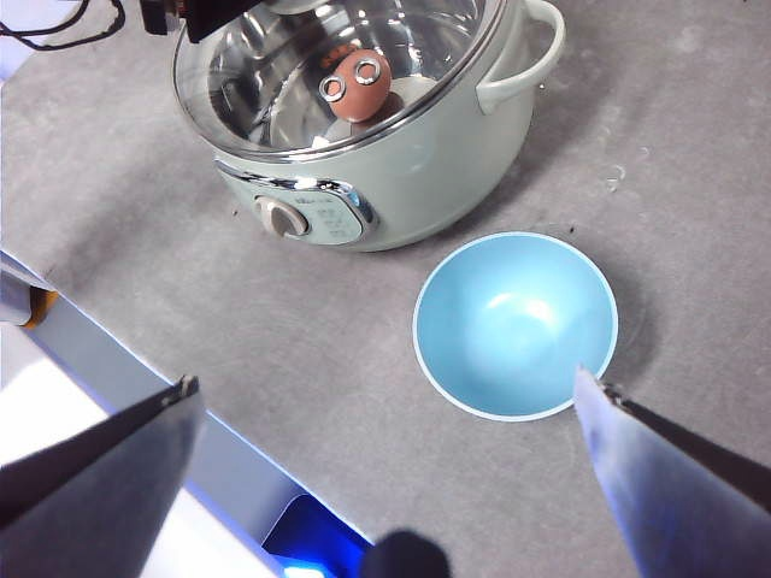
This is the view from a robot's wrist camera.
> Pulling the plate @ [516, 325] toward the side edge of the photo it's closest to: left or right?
right
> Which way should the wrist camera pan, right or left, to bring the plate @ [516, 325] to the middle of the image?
right
